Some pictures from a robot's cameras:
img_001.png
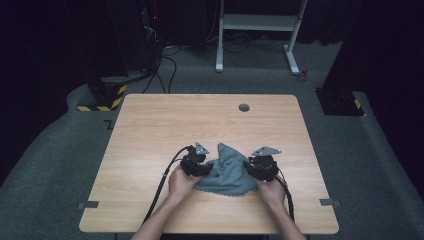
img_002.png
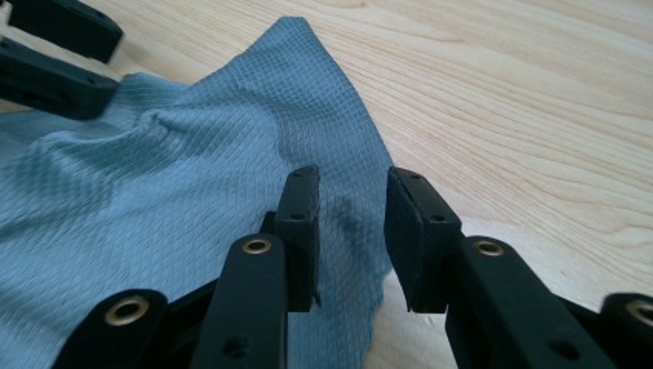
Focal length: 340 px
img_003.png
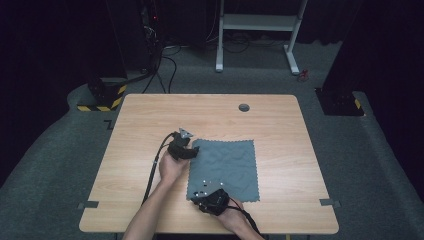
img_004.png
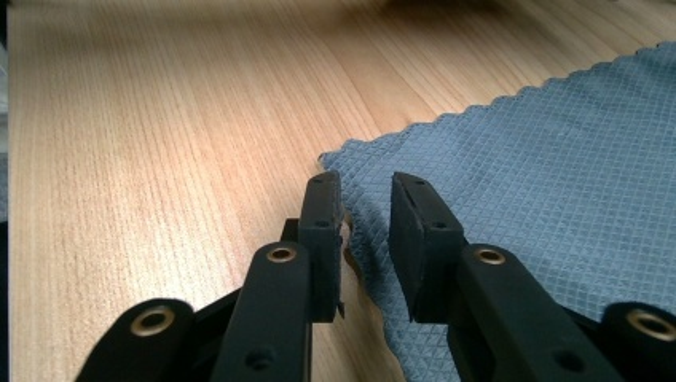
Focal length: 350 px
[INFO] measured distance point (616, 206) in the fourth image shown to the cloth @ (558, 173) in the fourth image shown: 21 mm
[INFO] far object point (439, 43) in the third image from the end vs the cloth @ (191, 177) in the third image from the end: point (439, 43) in the third image from the end
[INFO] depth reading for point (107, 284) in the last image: 103 mm
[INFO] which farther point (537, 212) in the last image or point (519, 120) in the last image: point (519, 120) in the last image
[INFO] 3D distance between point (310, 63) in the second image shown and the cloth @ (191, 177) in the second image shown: 82 mm
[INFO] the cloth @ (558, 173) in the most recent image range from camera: 126 mm
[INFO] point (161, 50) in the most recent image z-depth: 153 mm
